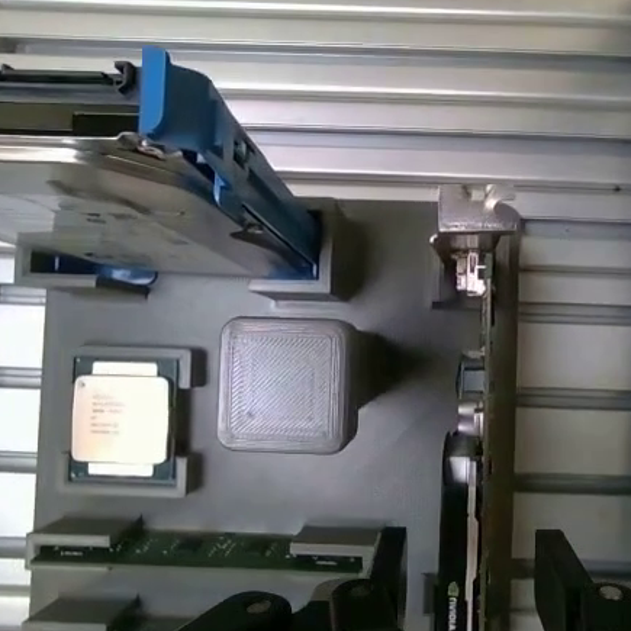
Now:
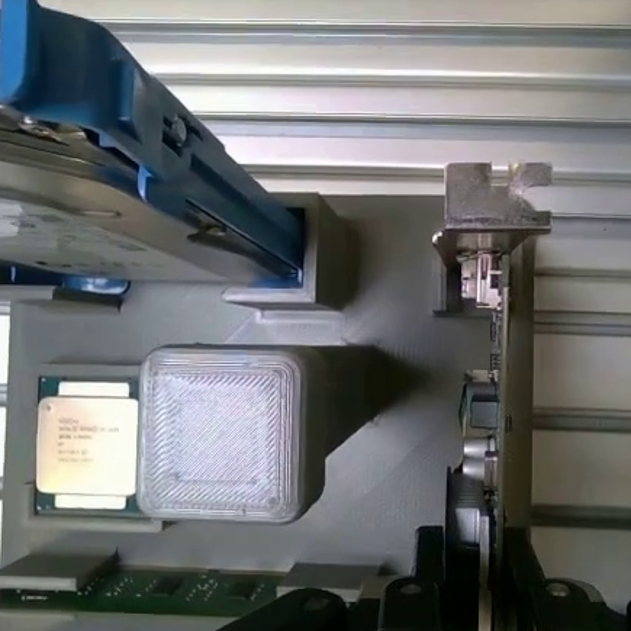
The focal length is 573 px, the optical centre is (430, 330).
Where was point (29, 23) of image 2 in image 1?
[166, 78]
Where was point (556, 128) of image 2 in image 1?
[528, 143]
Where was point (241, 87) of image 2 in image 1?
[252, 104]
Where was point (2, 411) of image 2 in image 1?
[30, 391]
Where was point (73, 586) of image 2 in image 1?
[106, 543]
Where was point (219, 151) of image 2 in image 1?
[263, 163]
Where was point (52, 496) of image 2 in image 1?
[86, 464]
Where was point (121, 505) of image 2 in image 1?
[149, 472]
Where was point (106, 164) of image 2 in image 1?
[186, 174]
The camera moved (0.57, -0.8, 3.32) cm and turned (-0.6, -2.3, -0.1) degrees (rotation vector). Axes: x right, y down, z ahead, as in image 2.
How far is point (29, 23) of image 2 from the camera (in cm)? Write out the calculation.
Same point in image 1: (166, 78)
Lens distortion: small
Corrected for the turn = (166, 78) rotated by (0.6, 2.3, 0.1) degrees = (193, 75)
Parallax in x = 193 - 29 = 164 px
Pixels from centre = 193 - 430 = -237 px
Depth = (focal length * move right - pixels from centre * move ahead) / parallax = (573 * 0.57 - (-237) * 3.32) / 164 = (326.61 - (-786.84)) / 164 = 1113.45 / 164 = 6.8 cm
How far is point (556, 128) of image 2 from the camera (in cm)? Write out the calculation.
Same point in image 1: (528, 143)
Lens distortion: small
Corrected for the turn = (528, 143) rotated by (0.6, 2.3, 0.1) degrees = (553, 135)
Parallax in y = 135 - 128 = 7 px, too small to triangulate
Estimated depth: about 22.8 cm
